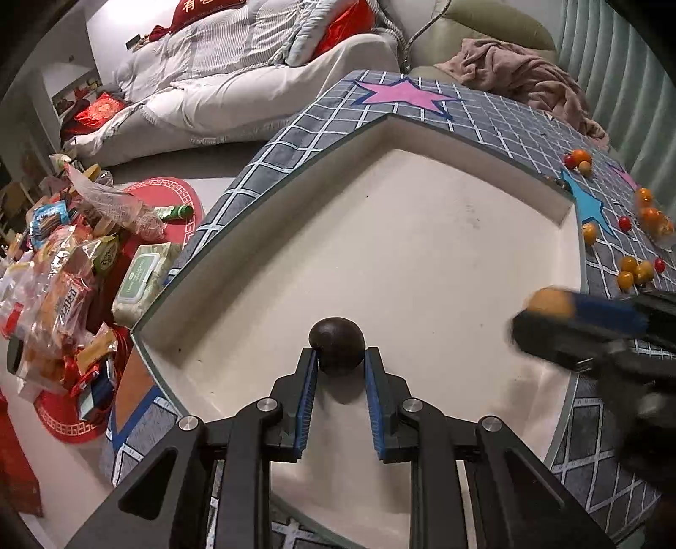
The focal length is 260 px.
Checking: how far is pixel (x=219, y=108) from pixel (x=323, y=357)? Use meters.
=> Around 1.22 m.
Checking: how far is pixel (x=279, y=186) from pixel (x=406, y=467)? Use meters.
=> Around 0.18 m.
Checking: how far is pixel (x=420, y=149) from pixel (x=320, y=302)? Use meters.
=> Around 0.19 m.
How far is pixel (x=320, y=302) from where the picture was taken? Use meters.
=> Around 0.15 m.
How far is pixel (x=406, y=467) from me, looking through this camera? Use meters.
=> Looks like 0.10 m.
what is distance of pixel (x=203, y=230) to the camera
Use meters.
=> Depth: 0.18 m.
